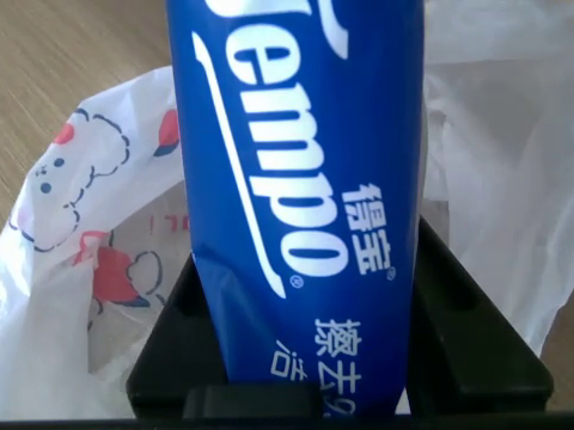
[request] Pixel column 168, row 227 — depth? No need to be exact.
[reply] The camera is 22 cm from pixel column 168, row 227.
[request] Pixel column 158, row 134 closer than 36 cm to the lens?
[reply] yes
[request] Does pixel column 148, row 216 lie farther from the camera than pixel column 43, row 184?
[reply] yes
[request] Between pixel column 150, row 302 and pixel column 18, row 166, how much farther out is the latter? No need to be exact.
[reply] by 3 cm
